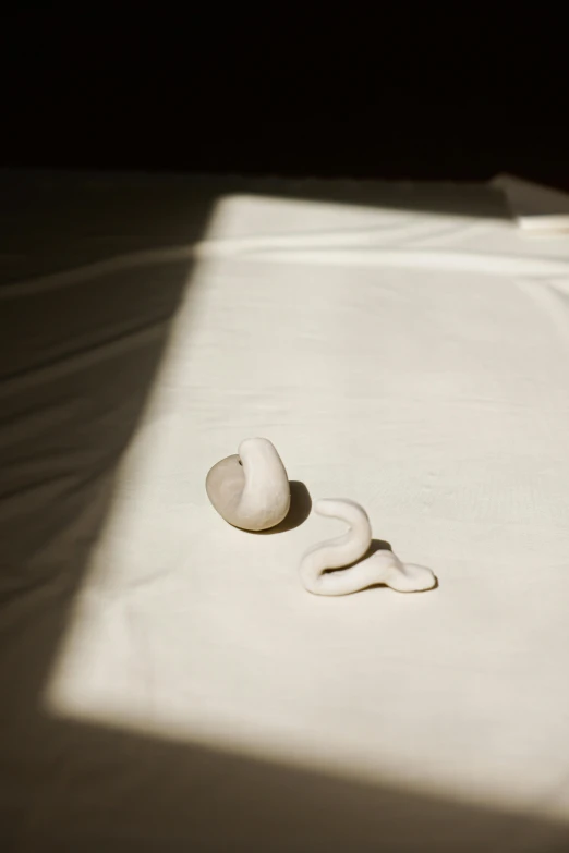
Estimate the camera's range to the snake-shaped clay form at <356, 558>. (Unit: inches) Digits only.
38.4
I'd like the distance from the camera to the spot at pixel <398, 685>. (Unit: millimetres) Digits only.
914
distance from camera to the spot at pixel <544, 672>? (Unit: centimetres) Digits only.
92.9
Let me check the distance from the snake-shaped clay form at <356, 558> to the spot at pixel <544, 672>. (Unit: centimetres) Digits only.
14.7
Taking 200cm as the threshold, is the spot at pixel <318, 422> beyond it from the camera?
No.
